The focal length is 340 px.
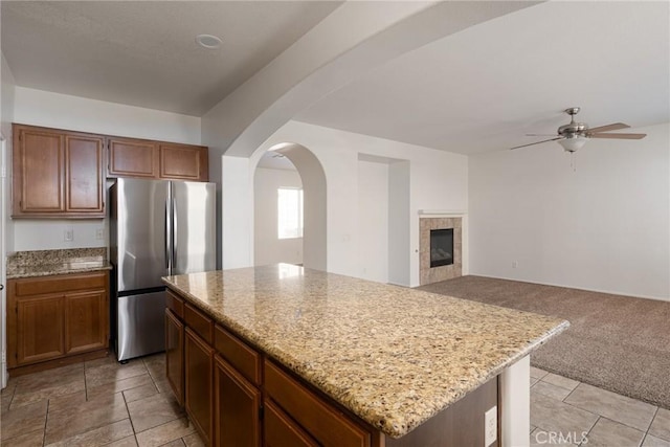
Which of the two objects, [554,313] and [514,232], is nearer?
[554,313]

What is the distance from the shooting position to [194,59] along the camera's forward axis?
2660 mm

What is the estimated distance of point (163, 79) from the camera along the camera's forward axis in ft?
9.86

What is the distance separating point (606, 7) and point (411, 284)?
4.67 metres

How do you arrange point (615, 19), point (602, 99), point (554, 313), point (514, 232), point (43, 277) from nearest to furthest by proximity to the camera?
point (615, 19)
point (43, 277)
point (602, 99)
point (554, 313)
point (514, 232)

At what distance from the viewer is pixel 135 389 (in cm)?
262

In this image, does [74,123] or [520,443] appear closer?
[520,443]

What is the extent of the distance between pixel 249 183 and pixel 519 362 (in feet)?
10.8

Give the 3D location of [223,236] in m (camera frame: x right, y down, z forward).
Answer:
(-1.23, 0.14, 3.72)

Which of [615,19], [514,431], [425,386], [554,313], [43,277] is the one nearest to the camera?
[425,386]

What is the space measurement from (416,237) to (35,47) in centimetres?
546

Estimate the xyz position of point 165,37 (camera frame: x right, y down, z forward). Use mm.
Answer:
(-1177, -1297, 2350)

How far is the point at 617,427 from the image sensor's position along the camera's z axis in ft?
6.94

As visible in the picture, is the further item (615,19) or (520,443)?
(615,19)

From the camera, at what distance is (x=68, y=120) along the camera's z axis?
3379 mm

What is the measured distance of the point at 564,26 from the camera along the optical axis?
2287 millimetres

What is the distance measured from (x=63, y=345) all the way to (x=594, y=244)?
725 centimetres

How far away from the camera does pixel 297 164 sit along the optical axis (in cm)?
509

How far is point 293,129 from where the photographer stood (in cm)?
442

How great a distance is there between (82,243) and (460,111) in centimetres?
451

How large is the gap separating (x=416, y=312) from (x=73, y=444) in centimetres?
216

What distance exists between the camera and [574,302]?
4.93 meters

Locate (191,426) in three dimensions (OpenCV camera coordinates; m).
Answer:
(-0.93, 1.31, 2.18)
